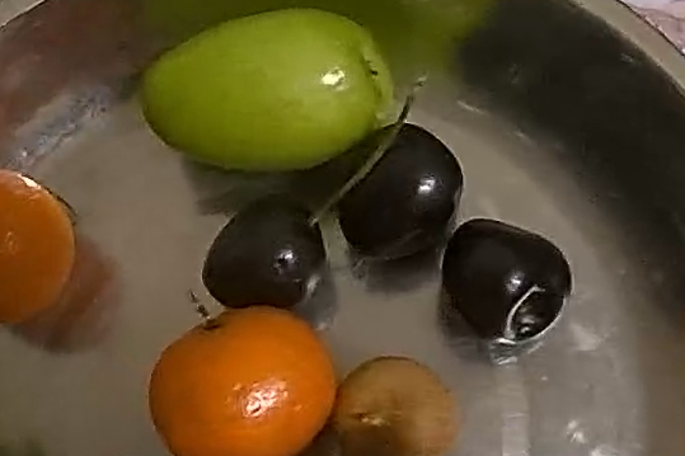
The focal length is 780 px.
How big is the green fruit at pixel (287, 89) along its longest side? 5.5 cm
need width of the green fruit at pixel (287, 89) 3.4 cm
